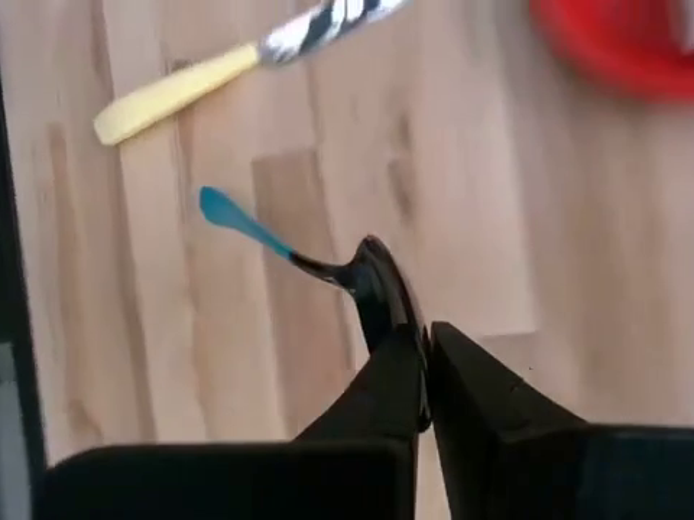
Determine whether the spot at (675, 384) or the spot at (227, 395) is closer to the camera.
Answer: spot at (675, 384)
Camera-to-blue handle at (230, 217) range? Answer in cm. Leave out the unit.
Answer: 25.9
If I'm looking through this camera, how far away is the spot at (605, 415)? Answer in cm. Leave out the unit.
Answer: 19.0
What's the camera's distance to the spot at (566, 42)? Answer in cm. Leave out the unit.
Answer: 17.4
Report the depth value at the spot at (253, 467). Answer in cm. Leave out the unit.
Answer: 3.6
